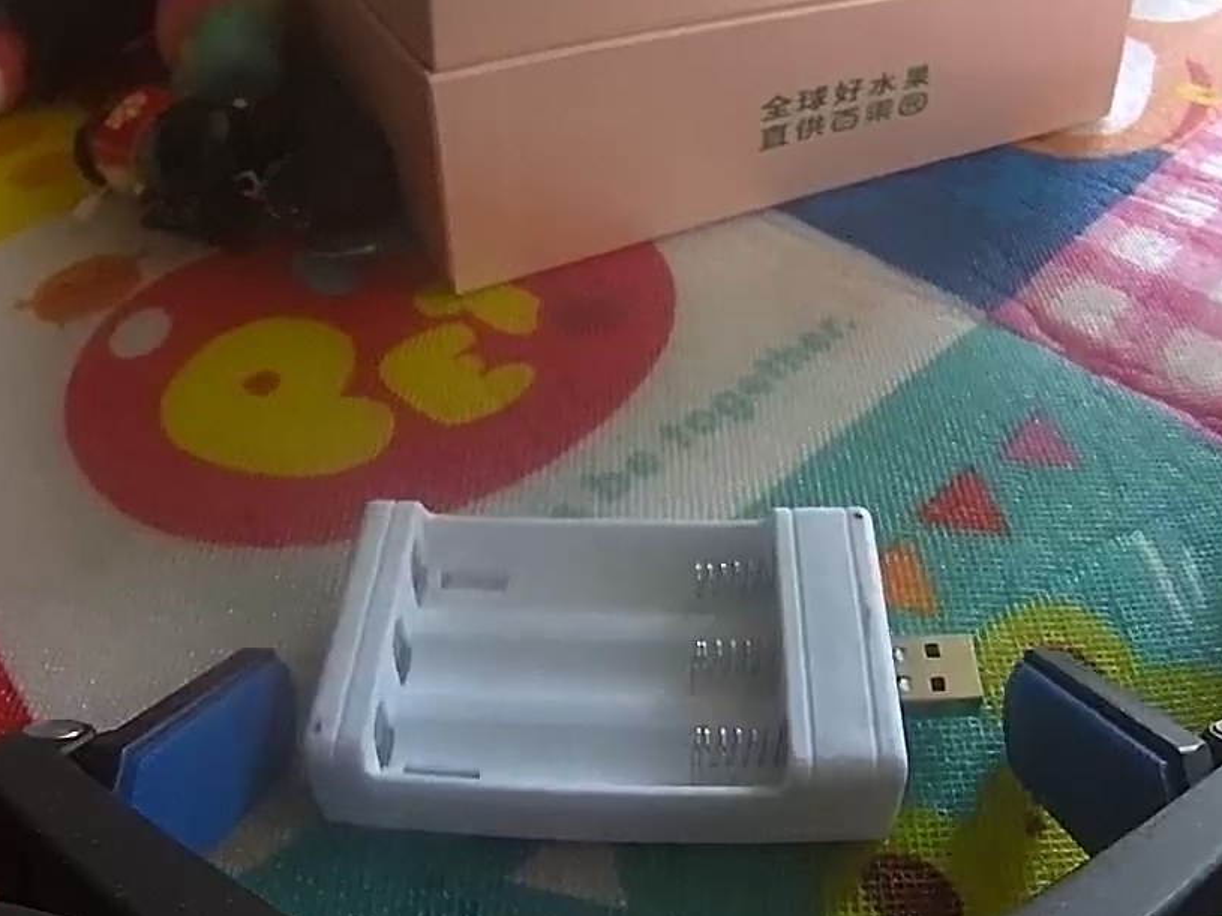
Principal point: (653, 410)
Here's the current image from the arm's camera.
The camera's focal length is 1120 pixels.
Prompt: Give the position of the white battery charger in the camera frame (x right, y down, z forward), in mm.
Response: -4, 37, 141

